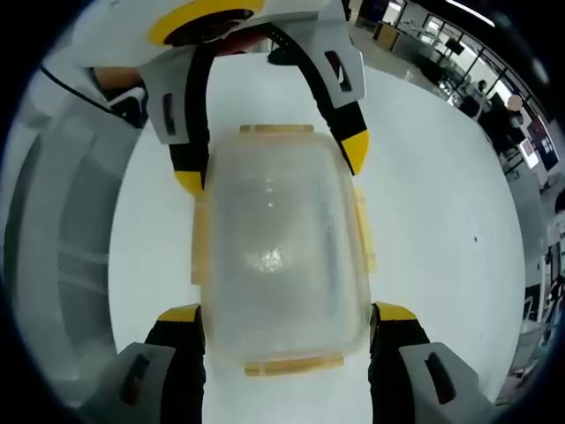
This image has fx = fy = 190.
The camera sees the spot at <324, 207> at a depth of 169 millimetres.
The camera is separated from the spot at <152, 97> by 66 millimetres.
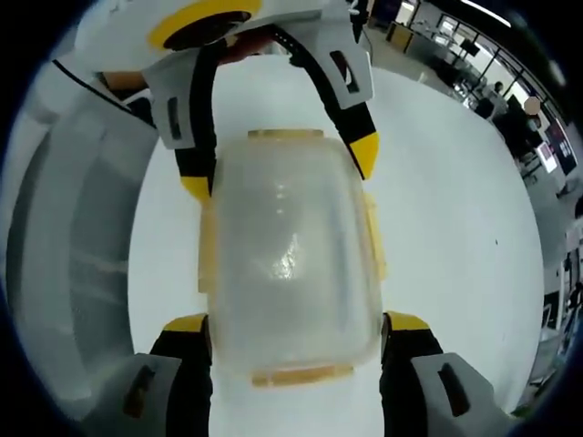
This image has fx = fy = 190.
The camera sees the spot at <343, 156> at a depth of 177 millimetres.
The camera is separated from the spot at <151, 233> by 179 millimetres.
